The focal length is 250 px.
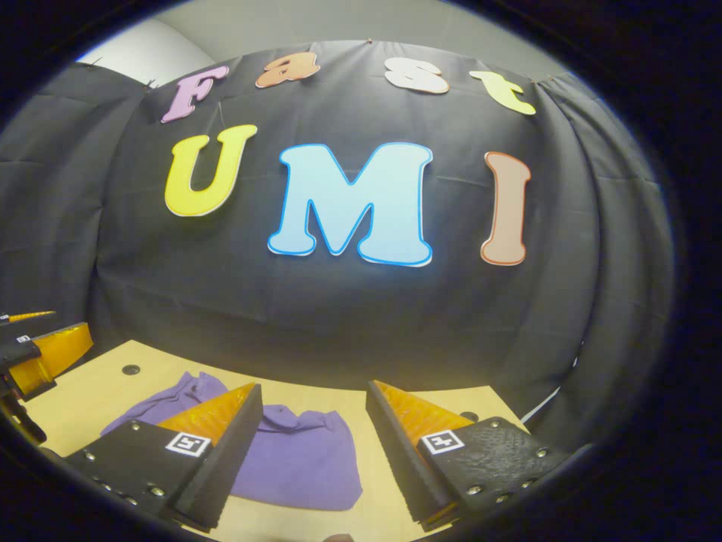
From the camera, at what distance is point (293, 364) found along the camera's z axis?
51.5 cm

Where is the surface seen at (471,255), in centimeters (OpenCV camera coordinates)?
(24.8, -3.9, 50.0)

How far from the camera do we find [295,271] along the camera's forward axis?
501mm

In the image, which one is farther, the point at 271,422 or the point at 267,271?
the point at 267,271

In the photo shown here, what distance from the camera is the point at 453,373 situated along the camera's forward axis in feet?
1.771

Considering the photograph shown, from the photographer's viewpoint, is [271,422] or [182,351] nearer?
[271,422]

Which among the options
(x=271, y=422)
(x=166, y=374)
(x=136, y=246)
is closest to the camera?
(x=271, y=422)

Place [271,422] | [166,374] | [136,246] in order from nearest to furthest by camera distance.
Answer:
[271,422]
[166,374]
[136,246]

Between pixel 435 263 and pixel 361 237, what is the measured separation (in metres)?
0.167

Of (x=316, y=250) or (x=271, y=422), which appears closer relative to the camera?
(x=271, y=422)

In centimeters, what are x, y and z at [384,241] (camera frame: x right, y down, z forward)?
(5.0, -6.8, 48.8)

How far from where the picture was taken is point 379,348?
518mm

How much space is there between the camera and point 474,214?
0.488 metres

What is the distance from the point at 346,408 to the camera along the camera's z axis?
1.456 ft

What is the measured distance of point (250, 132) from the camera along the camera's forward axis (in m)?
0.497

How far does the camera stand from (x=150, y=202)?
48.8 cm

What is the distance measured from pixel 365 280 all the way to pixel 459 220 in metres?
0.255

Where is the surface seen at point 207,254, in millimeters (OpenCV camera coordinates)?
(-370, -50, 502)

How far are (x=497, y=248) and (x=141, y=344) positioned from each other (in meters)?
1.003

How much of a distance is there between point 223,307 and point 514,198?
30.39 inches

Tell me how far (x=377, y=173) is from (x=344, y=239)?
17.9 centimetres

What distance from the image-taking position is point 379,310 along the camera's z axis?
0.507 meters

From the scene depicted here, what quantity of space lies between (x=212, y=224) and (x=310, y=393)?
0.518 meters
